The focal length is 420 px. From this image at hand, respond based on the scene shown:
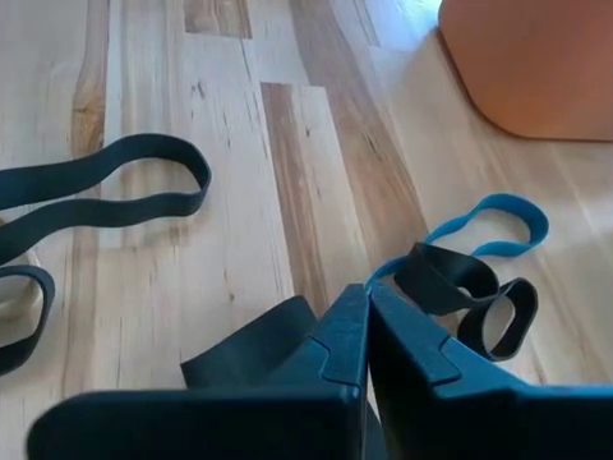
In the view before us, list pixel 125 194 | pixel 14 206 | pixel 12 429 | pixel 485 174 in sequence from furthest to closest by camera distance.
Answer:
1. pixel 485 174
2. pixel 125 194
3. pixel 14 206
4. pixel 12 429

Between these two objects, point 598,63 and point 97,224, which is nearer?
point 97,224

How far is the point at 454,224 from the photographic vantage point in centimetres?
24.1

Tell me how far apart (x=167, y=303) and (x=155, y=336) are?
0.050 ft

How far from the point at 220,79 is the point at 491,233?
0.195 m

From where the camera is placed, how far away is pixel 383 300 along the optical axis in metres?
0.090

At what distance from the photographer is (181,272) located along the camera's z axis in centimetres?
19.7

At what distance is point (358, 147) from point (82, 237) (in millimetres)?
161

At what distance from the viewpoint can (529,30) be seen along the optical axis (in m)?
0.245

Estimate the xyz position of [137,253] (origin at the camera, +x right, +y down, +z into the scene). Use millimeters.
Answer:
(-78, 11, 197)

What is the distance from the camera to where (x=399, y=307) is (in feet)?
0.285

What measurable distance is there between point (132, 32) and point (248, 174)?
0.121m

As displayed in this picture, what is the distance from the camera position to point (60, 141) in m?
0.214

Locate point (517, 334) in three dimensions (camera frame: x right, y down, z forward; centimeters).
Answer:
(11.1, 5.4, 21.0)

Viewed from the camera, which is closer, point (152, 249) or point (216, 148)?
point (152, 249)

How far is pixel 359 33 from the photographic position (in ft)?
1.042

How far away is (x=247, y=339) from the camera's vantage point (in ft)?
0.558

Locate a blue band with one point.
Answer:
(491, 224)
